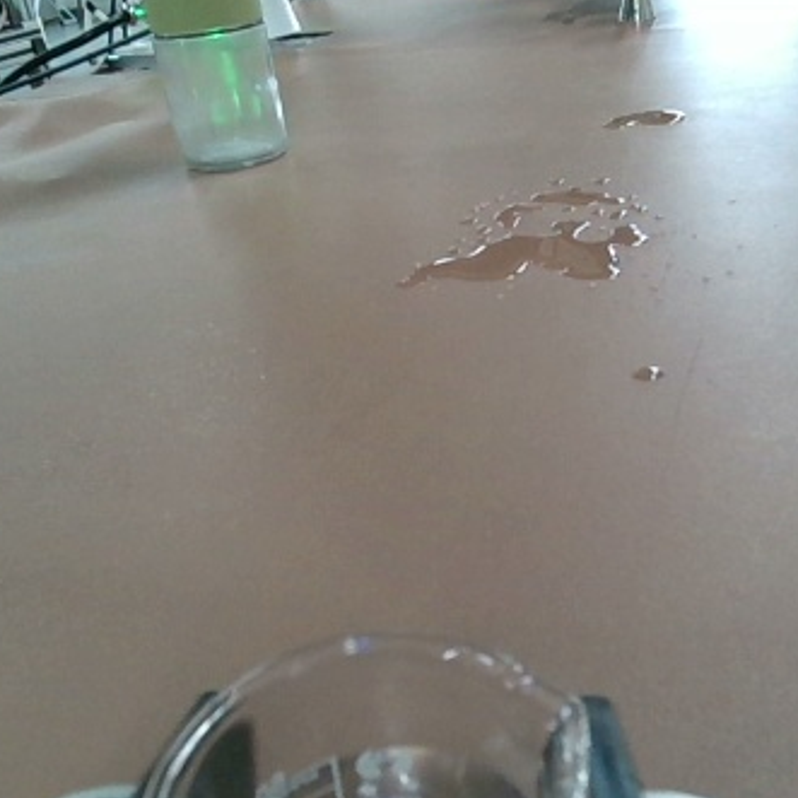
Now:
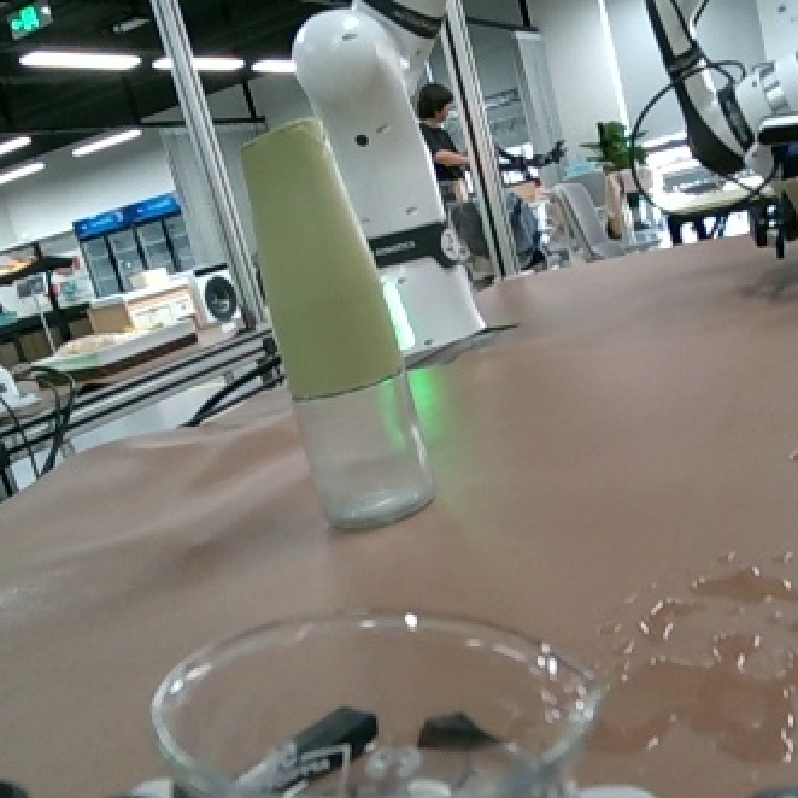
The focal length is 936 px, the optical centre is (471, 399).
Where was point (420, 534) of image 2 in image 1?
[281, 173]
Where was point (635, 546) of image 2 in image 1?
[480, 176]
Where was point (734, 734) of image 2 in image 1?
[574, 269]
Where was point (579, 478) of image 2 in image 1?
[422, 137]
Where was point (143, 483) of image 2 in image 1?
out of view
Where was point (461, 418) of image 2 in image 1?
[294, 98]
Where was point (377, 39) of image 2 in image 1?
out of view
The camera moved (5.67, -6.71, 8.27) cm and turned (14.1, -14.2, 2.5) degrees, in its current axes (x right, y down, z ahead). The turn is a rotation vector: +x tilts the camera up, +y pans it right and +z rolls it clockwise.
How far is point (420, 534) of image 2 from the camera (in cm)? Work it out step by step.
Same point in image 1: (281, 173)
Lens distortion: small
Corrected for the turn = (281, 173) rotated by (-14.1, 14.2, -2.5) degrees = (514, 414)
Shift in y = 414 - 534 = -120 px
Pixels from centre = 414 - 399 = 15 px
Depth = (focal length * move down - pixels from centre * move ahead) / shift = (936 * (-6.71) - 15 * 8.27) / (-120) = (-6280.56 - 124.05) / (-120) = -6404.61 / (-120) = 53.4 cm
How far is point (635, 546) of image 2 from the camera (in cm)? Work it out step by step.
Same point in image 1: (480, 176)
Lens distortion: small
Corrected for the turn = (480, 176) rotated by (-14.1, 14.2, -2.5) degrees = (710, 403)
Shift in y = 403 - 546 = -143 px
Pixels from centre = 403 - 399 = 4 px
Depth = (focal length * move down - pixels from centre * move ahead) / shift = (936 * (-6.71) - 4 * 8.27) / (-143) = (-6280.56 - 33.08) / (-143) = -6313.64 / (-143) = 44.2 cm
